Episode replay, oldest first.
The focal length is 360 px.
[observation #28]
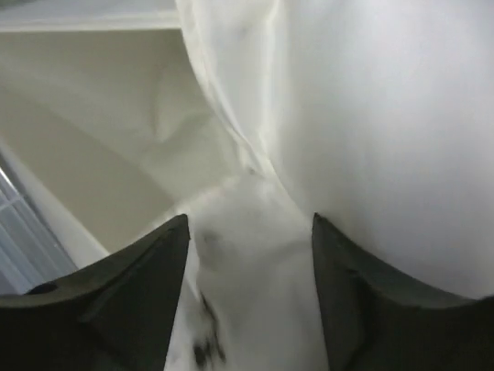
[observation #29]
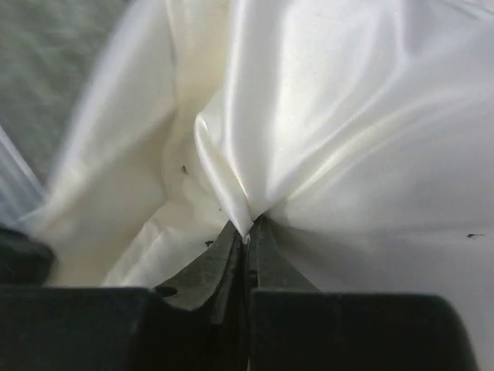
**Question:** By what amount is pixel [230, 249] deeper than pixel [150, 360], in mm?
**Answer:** I'd say 70 millimetres.

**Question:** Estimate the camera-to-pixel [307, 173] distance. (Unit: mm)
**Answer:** Somewhere near 156 millimetres.

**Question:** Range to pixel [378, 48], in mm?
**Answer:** The depth is 153 millimetres.

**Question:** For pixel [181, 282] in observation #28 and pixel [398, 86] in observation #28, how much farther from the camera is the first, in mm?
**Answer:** 42 millimetres.

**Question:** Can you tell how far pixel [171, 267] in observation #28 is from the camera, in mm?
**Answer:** Depth: 122 millimetres.

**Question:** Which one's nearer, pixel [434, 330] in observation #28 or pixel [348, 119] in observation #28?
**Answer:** That's pixel [434, 330] in observation #28.

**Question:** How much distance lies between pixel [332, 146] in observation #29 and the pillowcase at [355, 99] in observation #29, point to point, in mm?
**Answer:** Best guess: 23 millimetres.

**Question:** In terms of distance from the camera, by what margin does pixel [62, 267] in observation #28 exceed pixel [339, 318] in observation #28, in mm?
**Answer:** It's 274 millimetres farther away.

